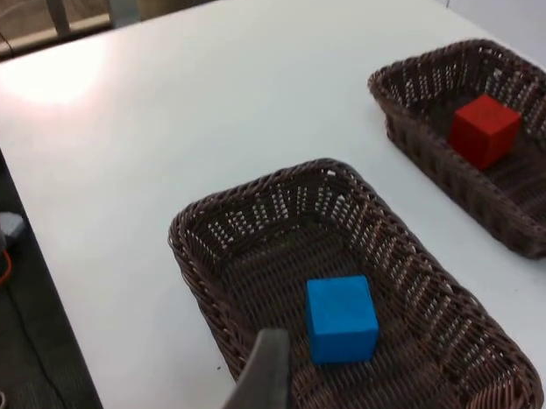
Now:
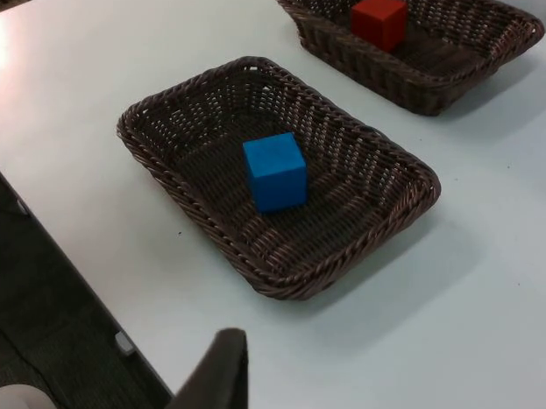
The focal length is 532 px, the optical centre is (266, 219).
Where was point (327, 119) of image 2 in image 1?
[410, 260]
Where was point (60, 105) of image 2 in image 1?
[116, 172]
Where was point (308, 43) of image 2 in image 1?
[397, 139]
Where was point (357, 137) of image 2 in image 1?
[444, 294]
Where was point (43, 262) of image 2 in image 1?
hidden
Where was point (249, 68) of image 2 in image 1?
[326, 172]
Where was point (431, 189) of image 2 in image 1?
[532, 400]
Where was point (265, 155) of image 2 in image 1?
[330, 303]
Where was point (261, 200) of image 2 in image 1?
[318, 353]
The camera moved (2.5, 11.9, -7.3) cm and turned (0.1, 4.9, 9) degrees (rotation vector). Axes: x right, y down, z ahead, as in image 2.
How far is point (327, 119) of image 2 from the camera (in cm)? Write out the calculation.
Match in image 1: (410, 260)
Lens distortion: small
With the camera's turn undone = (410, 260) rotated by (-0.1, -4.9, -9) degrees = (367, 241)
Disparity in y = 241 - 119 = 122 px
Pixels from centre = 241 - 219 = 22 px
Depth = (focal length * move down - pixels from centre * move ahead) / disparity = (532 * 11.9 - 22 * (-7.3)) / 122 = (6330.8 - (-160.6)) / 122 = 6491.4 / 122 = 53.2 cm
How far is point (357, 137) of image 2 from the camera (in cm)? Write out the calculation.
Match in image 1: (444, 294)
Lens distortion: small
With the camera's turn undone = (444, 294) rotated by (-0.1, -4.9, -9) degrees = (404, 269)
Disparity in y = 269 - 137 = 132 px
Pixels from centre = 269 - 219 = 50 px
Depth = (focal length * move down - pixels from centre * move ahead) / disparity = (532 * 11.9 - 50 * (-7.3)) / 132 = (6330.8 - (-365)) / 132 = 6695.8 / 132 = 50.7 cm
